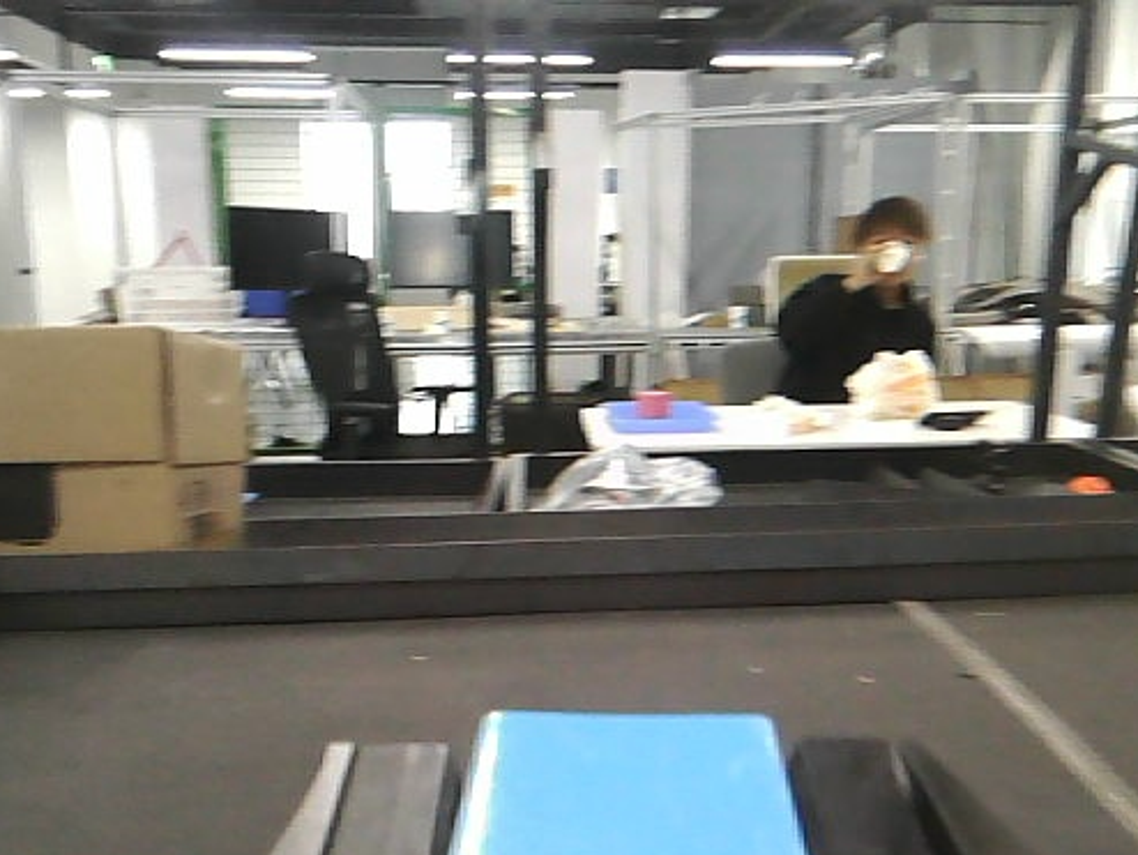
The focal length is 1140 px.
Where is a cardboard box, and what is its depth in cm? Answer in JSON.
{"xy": [56, 439], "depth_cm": 107.3}
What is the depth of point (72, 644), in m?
1.061
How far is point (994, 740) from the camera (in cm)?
84.0
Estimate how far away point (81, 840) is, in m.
0.713
